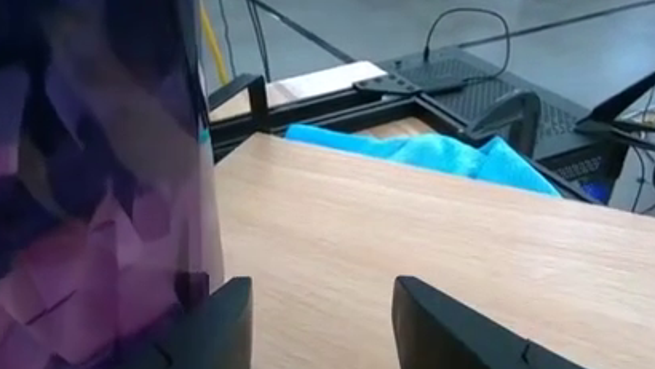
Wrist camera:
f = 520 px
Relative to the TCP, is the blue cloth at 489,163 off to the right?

Yep

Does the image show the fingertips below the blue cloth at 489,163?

Yep

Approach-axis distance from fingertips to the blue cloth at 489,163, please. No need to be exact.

12 inches

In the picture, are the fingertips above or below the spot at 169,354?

Above

